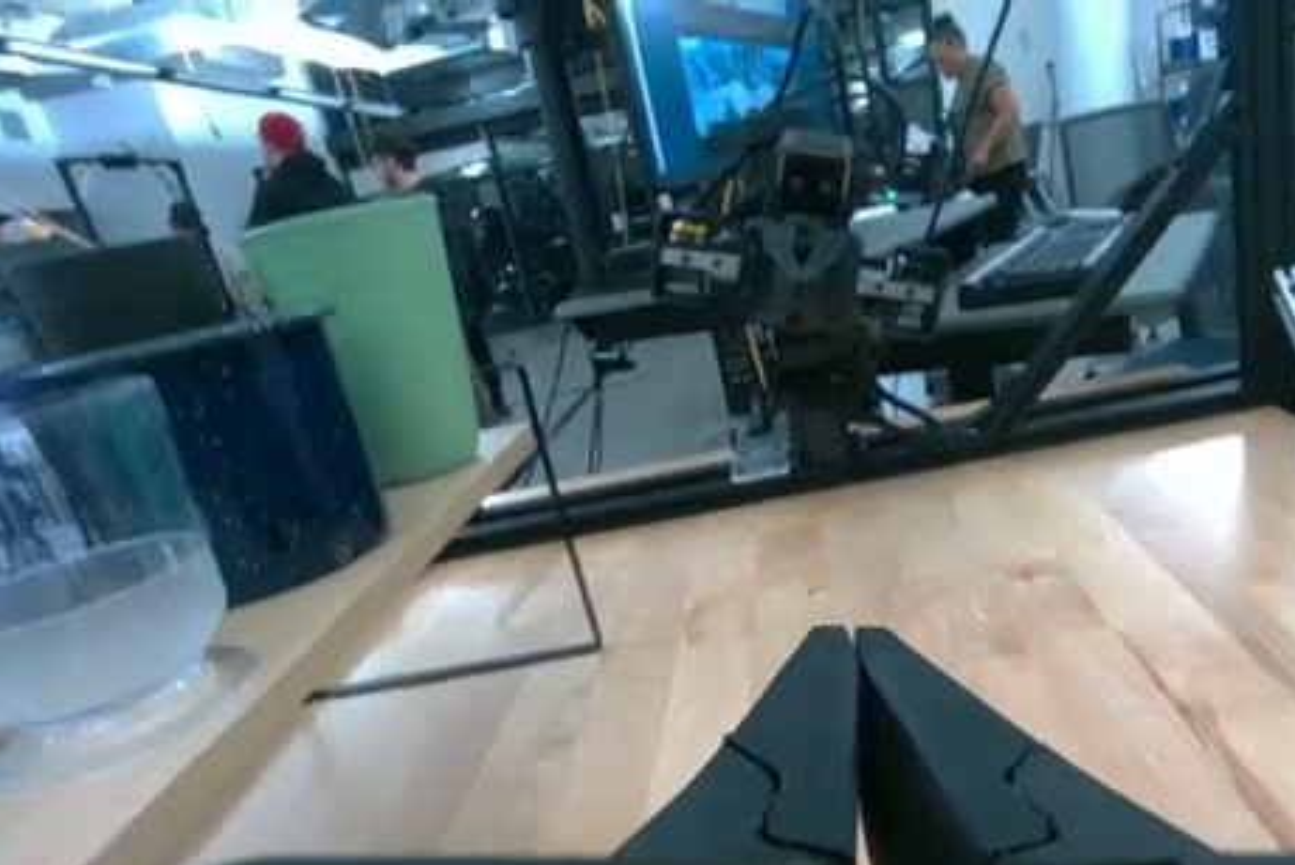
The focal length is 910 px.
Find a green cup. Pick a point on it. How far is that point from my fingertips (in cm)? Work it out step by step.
Where the fingertips would meet: pixel (854, 675), depth ≈ 11.0 cm
Green cup: pixel (353, 263), depth ≈ 38.5 cm
Ahead = object depth − fingertip depth = 38.5 − 11.0 = 27.5 cm
Right of the fingertips ≈ -18.7 cm
Down from the fingertips ≈ -12.6 cm
Distance = √(ahead² + right² + down²) = √(27.5² + (-18.7)² + (-12.6)²) = 35.6 cm
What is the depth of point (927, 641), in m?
0.489
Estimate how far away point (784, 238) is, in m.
0.553
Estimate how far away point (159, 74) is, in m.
4.223
